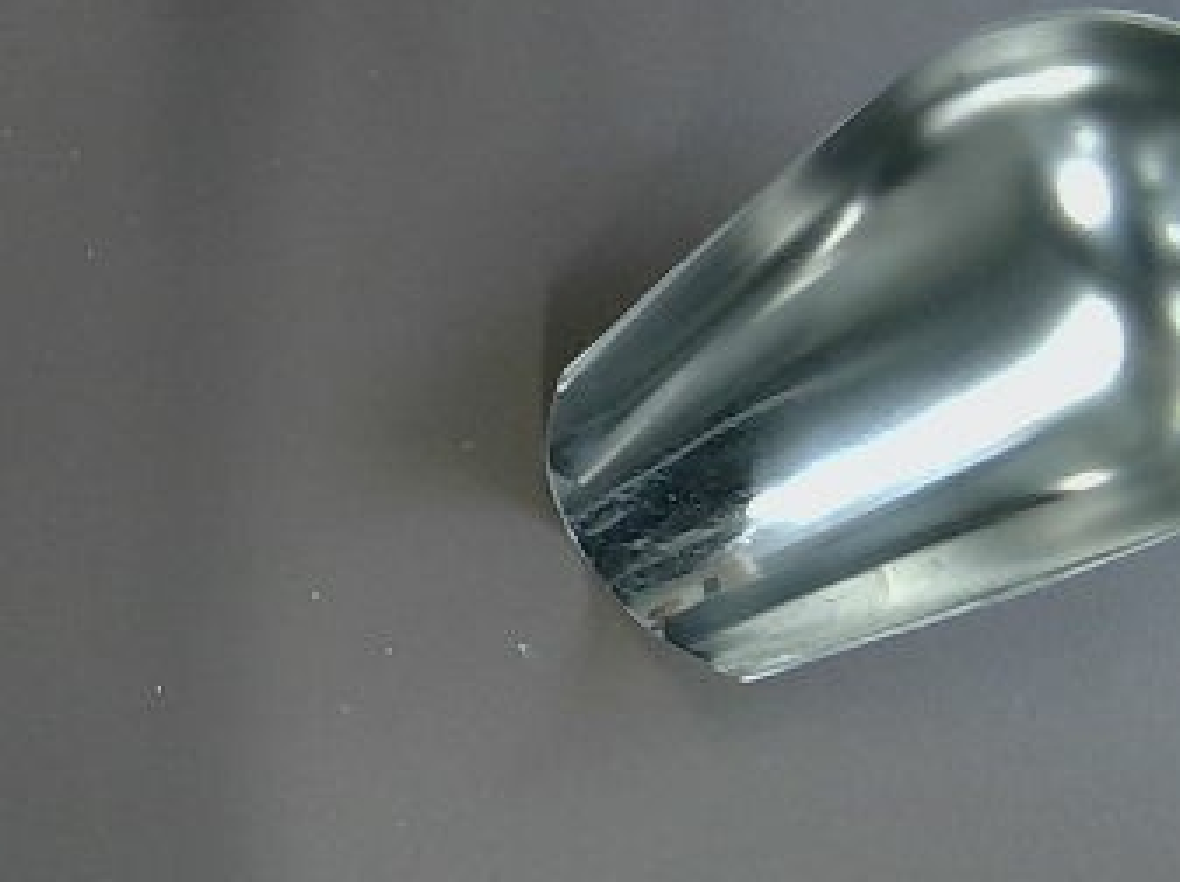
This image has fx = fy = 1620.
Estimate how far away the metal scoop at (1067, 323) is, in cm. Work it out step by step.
Physical size ≈ 9.8 cm
Opposite edges: (960, 42), (1152, 545)
Size in pixels = √((1152 - 960)² + (545 - 42)²) = 538 px
Distance = focal length · physical size / size in pixels = 1620 · 9.8 / 538 = 29.5 cm
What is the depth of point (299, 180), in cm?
32.7
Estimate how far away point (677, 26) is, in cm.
32.5
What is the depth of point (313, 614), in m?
0.330
